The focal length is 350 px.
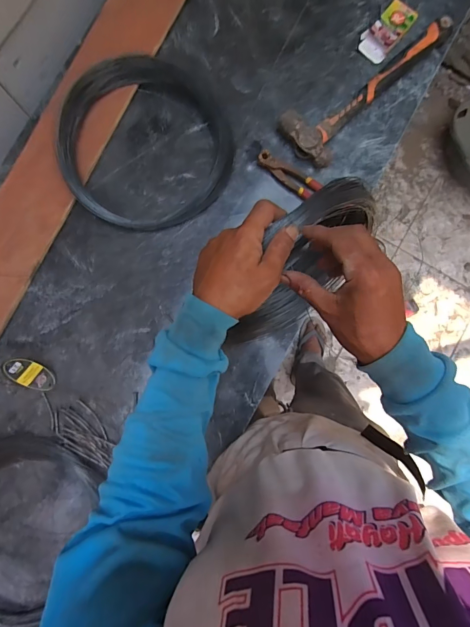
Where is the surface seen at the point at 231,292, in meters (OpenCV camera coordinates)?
(-0.003, -0.019, 0.308)

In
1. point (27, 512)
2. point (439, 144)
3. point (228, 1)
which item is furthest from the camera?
point (439, 144)

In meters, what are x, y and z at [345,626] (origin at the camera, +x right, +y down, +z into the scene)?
(0.065, 0.183, 0.203)

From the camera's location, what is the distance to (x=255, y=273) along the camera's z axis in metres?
0.309

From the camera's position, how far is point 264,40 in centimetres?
64.5

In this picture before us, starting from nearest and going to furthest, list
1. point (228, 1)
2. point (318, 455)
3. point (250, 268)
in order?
point (250, 268) < point (318, 455) < point (228, 1)

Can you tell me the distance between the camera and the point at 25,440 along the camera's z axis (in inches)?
23.25

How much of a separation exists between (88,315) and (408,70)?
2.379 ft

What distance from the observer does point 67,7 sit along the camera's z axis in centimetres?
68.3

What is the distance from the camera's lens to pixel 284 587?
0.760 ft

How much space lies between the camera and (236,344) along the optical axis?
0.605 m

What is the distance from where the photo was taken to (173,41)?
64.8 centimetres

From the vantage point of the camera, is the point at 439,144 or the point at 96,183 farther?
the point at 439,144

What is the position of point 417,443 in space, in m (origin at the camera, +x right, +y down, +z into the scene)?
(0.181, 0.129, 0.345)

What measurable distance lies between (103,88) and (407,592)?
2.462ft

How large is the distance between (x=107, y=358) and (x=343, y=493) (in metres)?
0.437

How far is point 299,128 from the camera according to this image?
0.597 m

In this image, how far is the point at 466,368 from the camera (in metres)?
1.339

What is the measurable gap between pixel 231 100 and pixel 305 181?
0.671ft

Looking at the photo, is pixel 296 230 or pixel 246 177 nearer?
pixel 296 230

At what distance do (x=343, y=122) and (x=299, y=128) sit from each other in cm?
8.7

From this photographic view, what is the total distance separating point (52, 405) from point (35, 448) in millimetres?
76

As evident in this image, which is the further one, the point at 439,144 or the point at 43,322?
the point at 439,144
